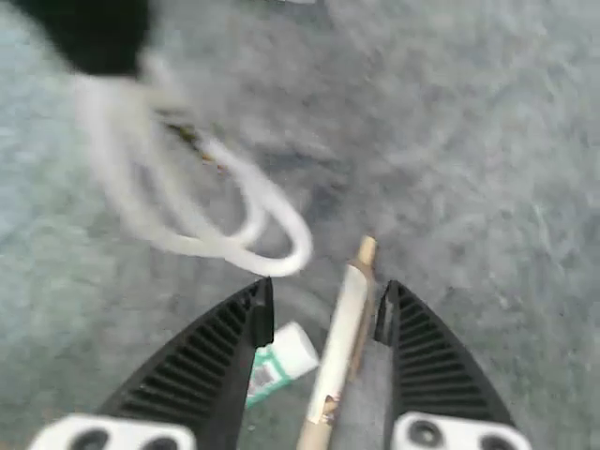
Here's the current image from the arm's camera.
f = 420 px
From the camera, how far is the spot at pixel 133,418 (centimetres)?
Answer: approx. 7.7 cm
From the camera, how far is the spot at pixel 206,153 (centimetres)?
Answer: approx. 19.5 cm
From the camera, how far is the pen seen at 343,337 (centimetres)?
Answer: approx. 17.5 cm
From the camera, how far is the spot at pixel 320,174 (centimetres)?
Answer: approx. 19.0 cm
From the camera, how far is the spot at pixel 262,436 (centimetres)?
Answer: approx. 17.7 cm
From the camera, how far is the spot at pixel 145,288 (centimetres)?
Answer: approx. 18.9 cm
